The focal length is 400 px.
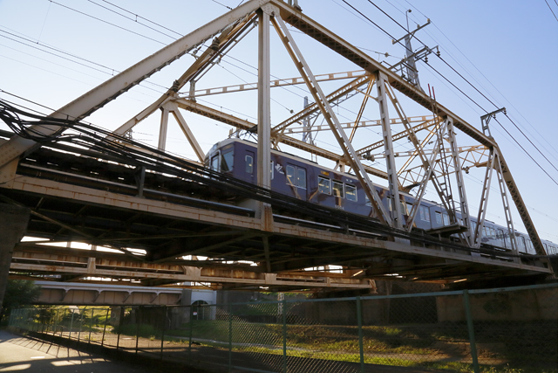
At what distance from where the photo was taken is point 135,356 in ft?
42.2

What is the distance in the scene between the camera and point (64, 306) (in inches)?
1462

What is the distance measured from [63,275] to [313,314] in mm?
23910

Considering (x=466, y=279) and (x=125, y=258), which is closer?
(x=125, y=258)

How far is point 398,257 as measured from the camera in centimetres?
1642

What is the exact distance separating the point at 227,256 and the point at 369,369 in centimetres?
709

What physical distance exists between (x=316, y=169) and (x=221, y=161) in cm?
430

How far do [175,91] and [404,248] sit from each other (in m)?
11.6

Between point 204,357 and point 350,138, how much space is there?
1247 centimetres

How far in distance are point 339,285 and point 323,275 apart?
529cm

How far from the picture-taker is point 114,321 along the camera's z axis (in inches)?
665

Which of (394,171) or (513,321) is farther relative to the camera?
(513,321)

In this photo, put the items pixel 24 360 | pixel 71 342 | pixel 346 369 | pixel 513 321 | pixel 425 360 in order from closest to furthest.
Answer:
pixel 425 360, pixel 346 369, pixel 24 360, pixel 71 342, pixel 513 321

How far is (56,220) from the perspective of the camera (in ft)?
33.5

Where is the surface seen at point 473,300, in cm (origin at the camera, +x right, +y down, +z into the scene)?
(1284, 753, 2639)

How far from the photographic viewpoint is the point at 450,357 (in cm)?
1088

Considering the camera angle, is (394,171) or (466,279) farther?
(466,279)

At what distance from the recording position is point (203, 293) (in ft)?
179

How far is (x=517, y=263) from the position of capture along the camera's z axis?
74.3 ft

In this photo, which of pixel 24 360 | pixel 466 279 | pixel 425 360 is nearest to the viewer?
pixel 425 360

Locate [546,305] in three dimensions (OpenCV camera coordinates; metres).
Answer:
(12.52, 5.56, 18.77)

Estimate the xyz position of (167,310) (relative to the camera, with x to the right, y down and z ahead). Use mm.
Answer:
(-3739, 4164, 13469)

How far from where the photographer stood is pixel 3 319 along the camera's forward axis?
38188 mm
